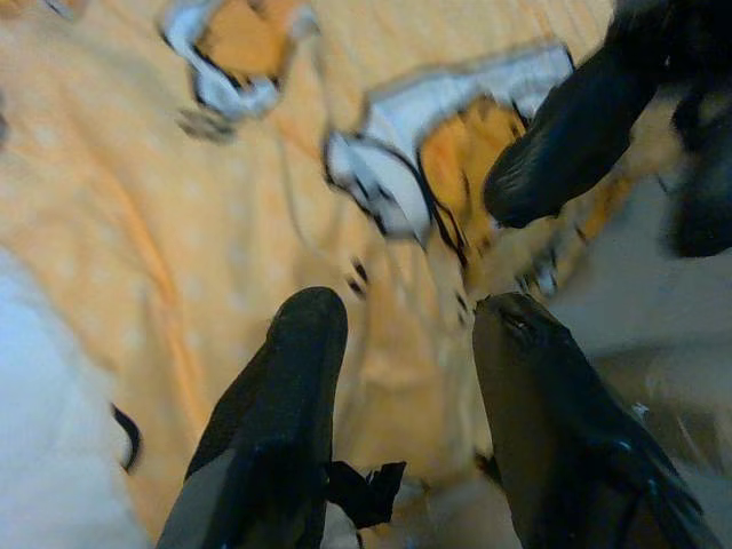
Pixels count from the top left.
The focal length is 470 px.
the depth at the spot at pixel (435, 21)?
Around 42 cm.

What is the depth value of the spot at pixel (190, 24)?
Close to 38 cm.

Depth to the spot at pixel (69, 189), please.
It's about 30 cm away.

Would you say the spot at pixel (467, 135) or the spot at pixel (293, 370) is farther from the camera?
The spot at pixel (467, 135) is the farther one.

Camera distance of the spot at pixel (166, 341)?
Somewhere near 25 cm.

